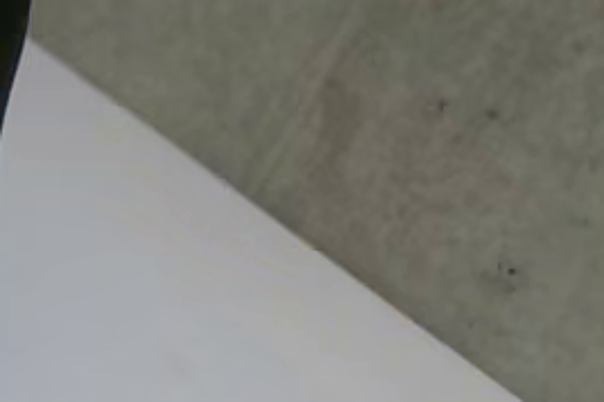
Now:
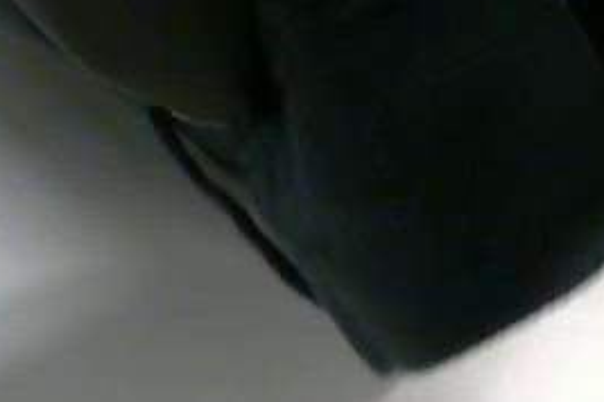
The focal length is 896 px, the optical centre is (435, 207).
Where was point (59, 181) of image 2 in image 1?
out of view
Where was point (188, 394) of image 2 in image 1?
out of view
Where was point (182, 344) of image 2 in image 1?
out of view
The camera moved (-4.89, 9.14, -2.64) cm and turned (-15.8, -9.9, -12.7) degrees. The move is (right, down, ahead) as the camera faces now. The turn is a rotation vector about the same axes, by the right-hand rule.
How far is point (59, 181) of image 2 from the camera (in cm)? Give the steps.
Same point in image 1: out of view, so can't triangulate
Estimated depth ≈ 23.4 cm
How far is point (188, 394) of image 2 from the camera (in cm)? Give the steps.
Same point in image 1: out of view, so can't triangulate
Estimated depth ≈ 22.0 cm
